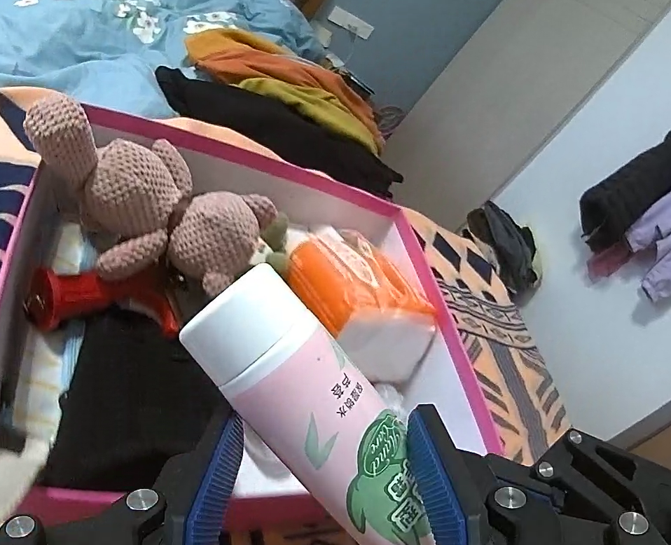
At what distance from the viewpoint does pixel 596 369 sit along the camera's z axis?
1.330m

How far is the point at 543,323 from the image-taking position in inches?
61.29

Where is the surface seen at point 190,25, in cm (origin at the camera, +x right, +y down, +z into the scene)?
(-39.4, -69.6, 101.4)

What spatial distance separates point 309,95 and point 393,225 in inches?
24.62

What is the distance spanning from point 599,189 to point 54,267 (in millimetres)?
1535

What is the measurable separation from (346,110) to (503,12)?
5.562 ft

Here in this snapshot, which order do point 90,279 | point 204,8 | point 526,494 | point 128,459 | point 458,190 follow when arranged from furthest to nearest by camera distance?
point 458,190 → point 204,8 → point 90,279 → point 128,459 → point 526,494

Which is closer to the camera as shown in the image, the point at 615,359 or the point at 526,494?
the point at 526,494

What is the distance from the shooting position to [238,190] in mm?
322

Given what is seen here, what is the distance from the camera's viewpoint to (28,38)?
1.786 feet

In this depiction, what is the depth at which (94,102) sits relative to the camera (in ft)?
1.779

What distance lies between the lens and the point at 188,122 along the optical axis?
476mm

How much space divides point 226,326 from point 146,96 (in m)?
0.613

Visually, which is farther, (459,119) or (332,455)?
(459,119)

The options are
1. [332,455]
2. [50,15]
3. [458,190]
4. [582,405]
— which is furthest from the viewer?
[458,190]

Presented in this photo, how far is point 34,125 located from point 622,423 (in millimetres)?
1651

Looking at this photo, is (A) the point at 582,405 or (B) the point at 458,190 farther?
(B) the point at 458,190

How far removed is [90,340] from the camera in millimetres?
216

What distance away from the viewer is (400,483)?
10.8 cm

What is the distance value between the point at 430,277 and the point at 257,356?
255mm

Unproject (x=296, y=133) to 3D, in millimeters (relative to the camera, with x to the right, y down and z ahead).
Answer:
(-73, -267, 795)

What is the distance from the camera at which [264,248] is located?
1.055 feet

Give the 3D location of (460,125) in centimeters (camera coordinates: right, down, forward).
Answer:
(64.7, -77.0, 209.4)
